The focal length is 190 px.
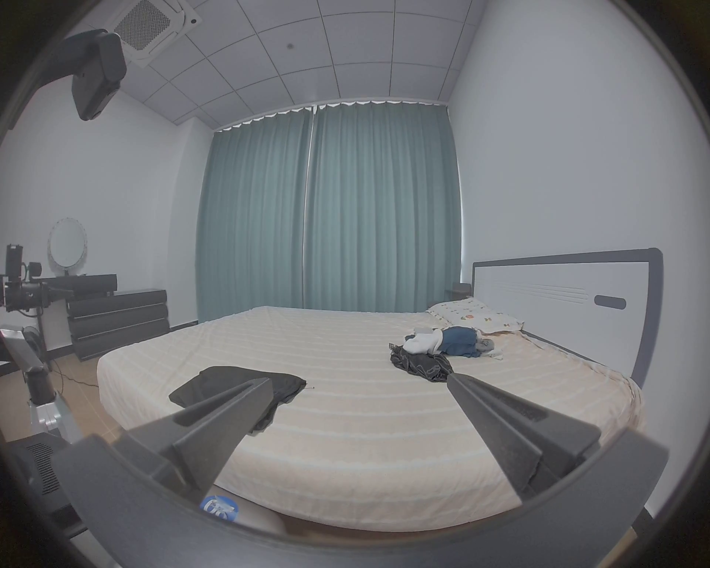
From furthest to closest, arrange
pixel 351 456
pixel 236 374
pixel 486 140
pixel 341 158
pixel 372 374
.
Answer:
pixel 341 158
pixel 486 140
pixel 372 374
pixel 236 374
pixel 351 456

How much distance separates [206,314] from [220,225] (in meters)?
1.208

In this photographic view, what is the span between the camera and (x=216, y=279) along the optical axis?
2.147 meters

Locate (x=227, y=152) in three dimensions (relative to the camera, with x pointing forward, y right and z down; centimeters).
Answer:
(204.3, -176.8, -184.8)

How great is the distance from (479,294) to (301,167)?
2263 mm

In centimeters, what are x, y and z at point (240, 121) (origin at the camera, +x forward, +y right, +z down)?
(197.4, -163.1, -233.6)

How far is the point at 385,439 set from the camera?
0.337 m

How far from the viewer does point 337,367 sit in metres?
0.667

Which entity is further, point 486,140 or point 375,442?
point 486,140

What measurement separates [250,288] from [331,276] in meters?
1.012

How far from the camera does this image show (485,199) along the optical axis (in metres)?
1.336

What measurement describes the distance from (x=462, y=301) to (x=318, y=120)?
258.9 cm

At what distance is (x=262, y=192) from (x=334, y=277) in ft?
4.465

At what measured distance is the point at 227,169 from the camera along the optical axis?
6.741 feet

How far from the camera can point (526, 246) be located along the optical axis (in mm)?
898

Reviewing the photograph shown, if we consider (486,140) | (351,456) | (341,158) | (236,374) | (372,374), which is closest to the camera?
(351,456)

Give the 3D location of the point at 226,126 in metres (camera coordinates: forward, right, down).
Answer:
(1.989, -1.901, -2.337)

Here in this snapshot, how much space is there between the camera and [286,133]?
6.403 feet

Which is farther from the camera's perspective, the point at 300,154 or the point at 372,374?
the point at 300,154

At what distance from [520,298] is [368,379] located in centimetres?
104.0

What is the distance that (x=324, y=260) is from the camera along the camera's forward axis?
2.022m

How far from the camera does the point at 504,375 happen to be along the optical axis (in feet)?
1.735

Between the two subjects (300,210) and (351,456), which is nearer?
(351,456)
